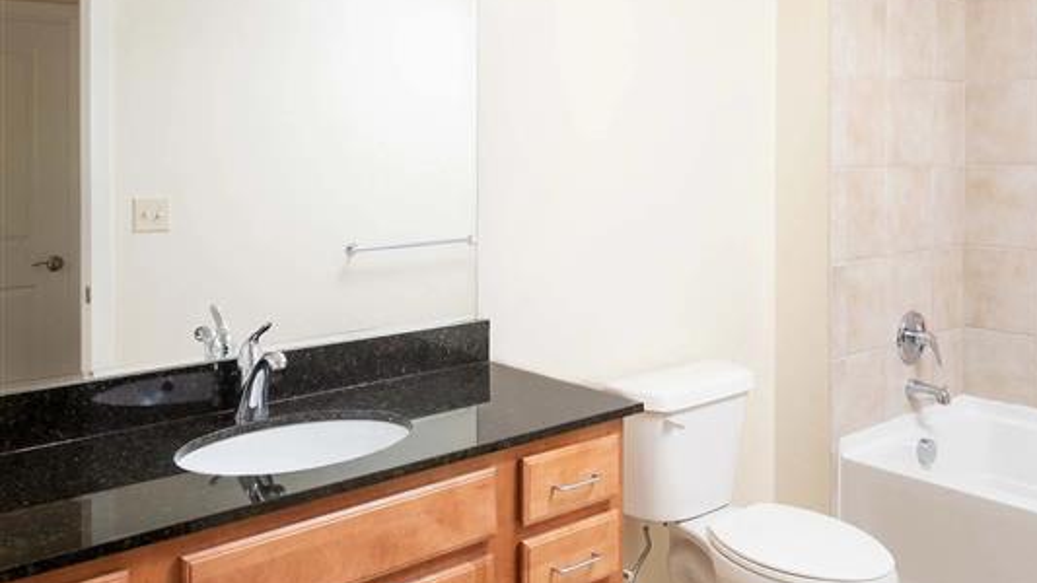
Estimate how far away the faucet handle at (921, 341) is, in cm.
321.3
